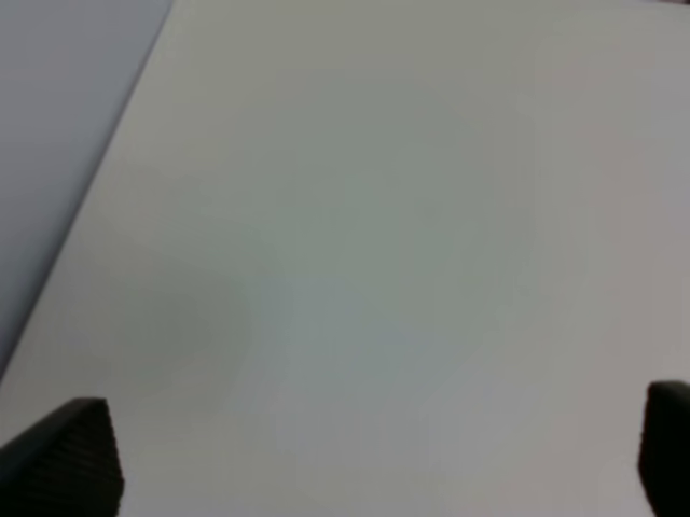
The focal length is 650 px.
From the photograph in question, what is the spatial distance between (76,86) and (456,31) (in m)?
0.287

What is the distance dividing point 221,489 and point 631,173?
333 millimetres

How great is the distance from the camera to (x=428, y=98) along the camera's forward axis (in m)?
0.491

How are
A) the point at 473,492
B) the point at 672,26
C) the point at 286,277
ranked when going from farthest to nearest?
the point at 672,26 → the point at 286,277 → the point at 473,492

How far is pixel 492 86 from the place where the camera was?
493 millimetres

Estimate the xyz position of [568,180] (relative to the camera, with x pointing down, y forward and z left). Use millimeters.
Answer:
(-51, 451, -154)

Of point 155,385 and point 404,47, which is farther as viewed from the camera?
point 404,47

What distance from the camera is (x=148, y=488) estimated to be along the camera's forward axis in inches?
14.39

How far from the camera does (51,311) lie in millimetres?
421

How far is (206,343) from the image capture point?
40.6 cm

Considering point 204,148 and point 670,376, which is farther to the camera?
point 204,148

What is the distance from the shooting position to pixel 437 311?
40.8 cm

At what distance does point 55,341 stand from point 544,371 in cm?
29.9

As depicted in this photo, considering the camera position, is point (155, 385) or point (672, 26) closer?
point (155, 385)

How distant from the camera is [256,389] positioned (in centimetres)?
39.0

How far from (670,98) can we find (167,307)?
38.3 cm

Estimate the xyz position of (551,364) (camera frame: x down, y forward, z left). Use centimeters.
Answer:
(6.5, 38.9, -12.2)

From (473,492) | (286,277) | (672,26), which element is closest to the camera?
(473,492)

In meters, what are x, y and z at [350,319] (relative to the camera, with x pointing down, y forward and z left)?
(0.040, 0.408, -0.004)

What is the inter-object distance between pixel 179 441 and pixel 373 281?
0.150 metres

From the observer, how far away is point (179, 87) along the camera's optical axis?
50.8 centimetres

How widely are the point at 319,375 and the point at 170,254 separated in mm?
132

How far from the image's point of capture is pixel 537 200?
44.4 cm
